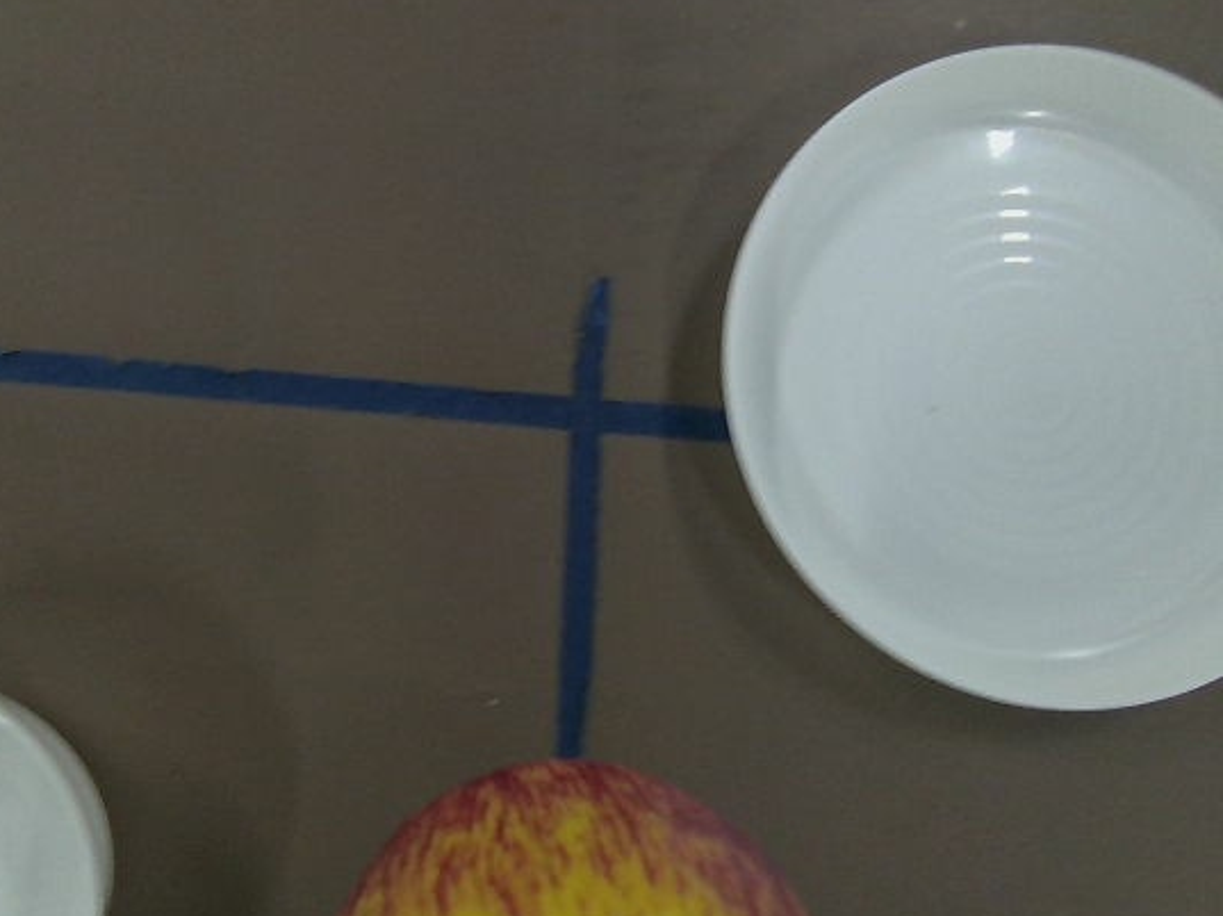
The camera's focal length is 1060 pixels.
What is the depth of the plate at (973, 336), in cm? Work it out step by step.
Physical span ≈ 17.8 cm
Opposite edges: (972, 53), (972, 691)
Span in the image = 691 − 53 = 638 px
Distance = focal length × physical span / span in the image = 1060 × 17.8 / 638 = 29.6 cm
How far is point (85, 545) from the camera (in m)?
0.30
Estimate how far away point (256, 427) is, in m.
0.30
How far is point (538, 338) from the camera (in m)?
0.31
